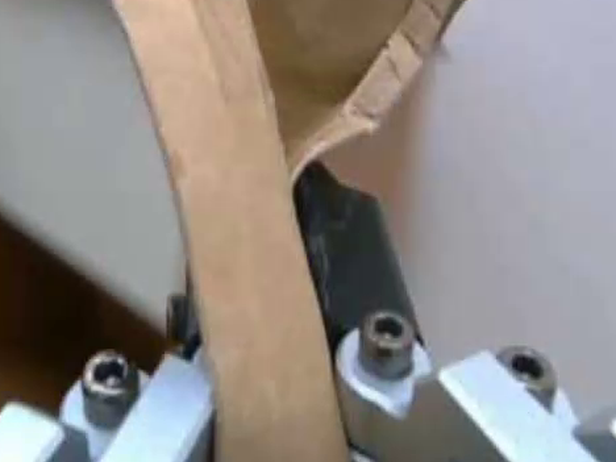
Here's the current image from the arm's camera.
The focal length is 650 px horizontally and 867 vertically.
Input: Camera distance of the point at x=562, y=116? [inches]
Output: 25.6 in
Input: please estimate depth for the point at x=596, y=392
[inches]
Output: 26.0 in
Input: how far between the point at x=402, y=137 and the point at x=562, y=116
[inches]
Output: 6.1 in
